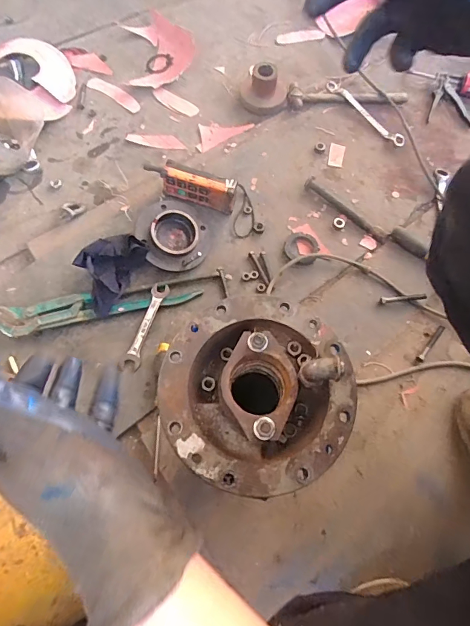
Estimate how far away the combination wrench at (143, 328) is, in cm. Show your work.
Edges: (163, 284), (128, 370)
True size parallel to the image plane ≈ 17.9 cm
Size in pixels = √((163 - 128)² + (370 - 284)²) = 93 px
Focal length ≈ 420 px
Distance from the camera = focal length × true size / size in pixels = 420 × 17.9 / 93 = 80.8 cm
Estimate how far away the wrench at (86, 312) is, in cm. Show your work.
Edges: (0, 328), (201, 289)
True size parallel to the image plane ≈ 40.5 cm
Size in pixels = √((201 - 0)² + (328 - 289)²) = 205 px
Distance from the camera = focal length × true size / size in pixels = 420 × 40.5 / 205 = 83.0 cm
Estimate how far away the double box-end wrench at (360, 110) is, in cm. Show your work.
Edges: (327, 83), (404, 145)
True size parallel to the image plane ≈ 25.4 cm
Size in pixels = √((404 - 327)² + (145 - 83)²) = 99 px
Distance from the camera = focal length × true size / size in pixels = 420 × 25.4 / 99 = 107.8 cm
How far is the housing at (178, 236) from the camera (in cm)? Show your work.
Edges: (135, 236), (211, 236)
True size parallel to the image plane ≈ 15.7 cm
Size in pixels = 211 - 135 = 76 px
Distance from the camera = focal length × true size / size in pixels = 420 × 15.7 / 76 = 86.8 cm
